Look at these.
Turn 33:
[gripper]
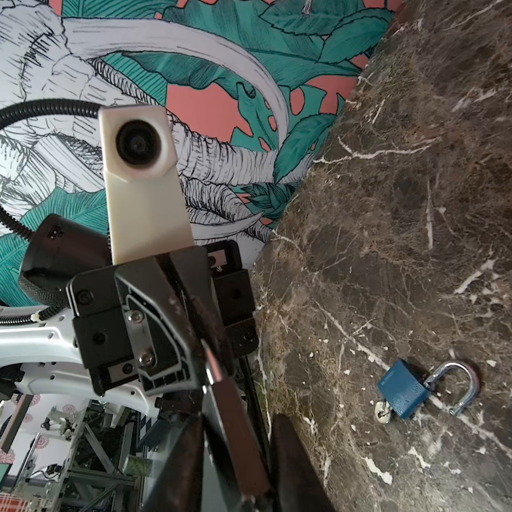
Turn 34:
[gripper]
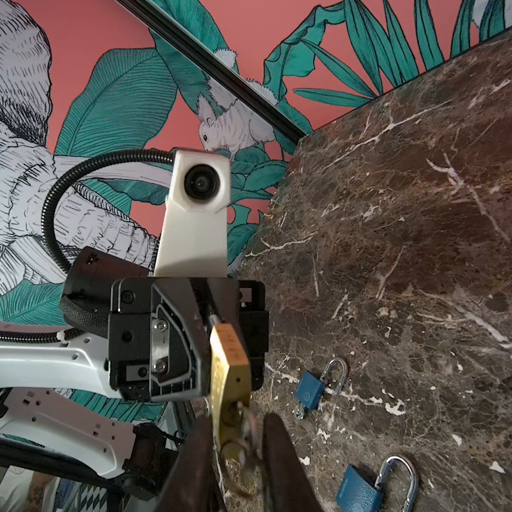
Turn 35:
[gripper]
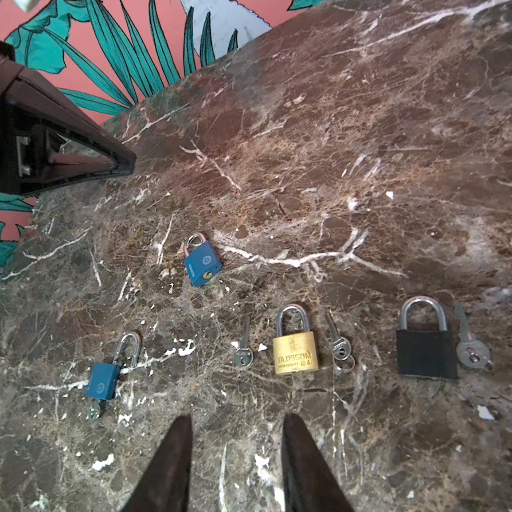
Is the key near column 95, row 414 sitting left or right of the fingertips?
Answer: With respect to the fingers, the key near column 95, row 414 is located on the left.
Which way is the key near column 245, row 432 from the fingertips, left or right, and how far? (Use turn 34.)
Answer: Compared with the fingertips, the key near column 245, row 432 sits off to the side by 0.5 centimetres to the right.
